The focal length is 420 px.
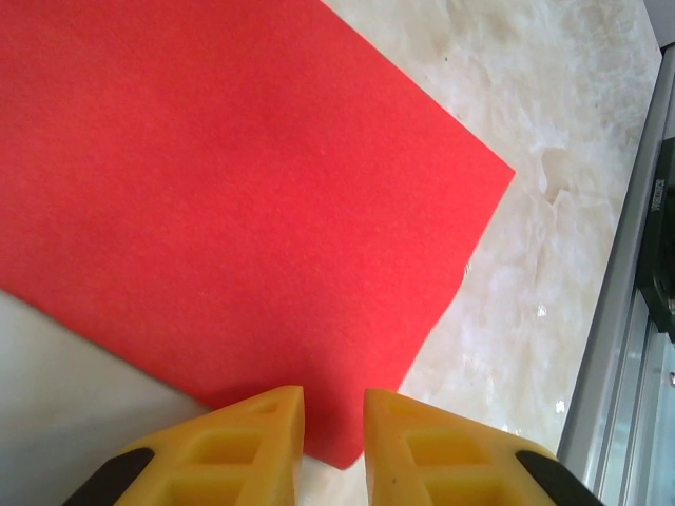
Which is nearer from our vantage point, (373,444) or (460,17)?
(373,444)

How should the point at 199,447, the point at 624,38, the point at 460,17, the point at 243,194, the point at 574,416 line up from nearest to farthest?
the point at 199,447, the point at 243,194, the point at 460,17, the point at 574,416, the point at 624,38

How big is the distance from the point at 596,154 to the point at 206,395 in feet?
0.924

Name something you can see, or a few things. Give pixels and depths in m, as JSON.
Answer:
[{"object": "red paper", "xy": [232, 190], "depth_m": 0.098}]

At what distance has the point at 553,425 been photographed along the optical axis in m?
0.180

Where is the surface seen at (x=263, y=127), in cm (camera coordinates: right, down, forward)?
(-1.7, -3.3, 10.6)

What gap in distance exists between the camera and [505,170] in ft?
0.603

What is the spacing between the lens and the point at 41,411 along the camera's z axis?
0.071 metres

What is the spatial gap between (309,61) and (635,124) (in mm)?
337

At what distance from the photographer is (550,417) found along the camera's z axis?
17.9cm

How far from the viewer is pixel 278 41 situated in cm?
11.4

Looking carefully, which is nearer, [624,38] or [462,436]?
[462,436]

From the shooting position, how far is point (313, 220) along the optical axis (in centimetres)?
11.1

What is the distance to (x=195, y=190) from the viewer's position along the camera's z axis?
93 millimetres

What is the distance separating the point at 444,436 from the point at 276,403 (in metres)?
0.032

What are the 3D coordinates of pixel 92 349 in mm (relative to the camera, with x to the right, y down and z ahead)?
(-45, 17, 77)

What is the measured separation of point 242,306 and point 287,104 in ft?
0.182

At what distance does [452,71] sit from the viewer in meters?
0.169
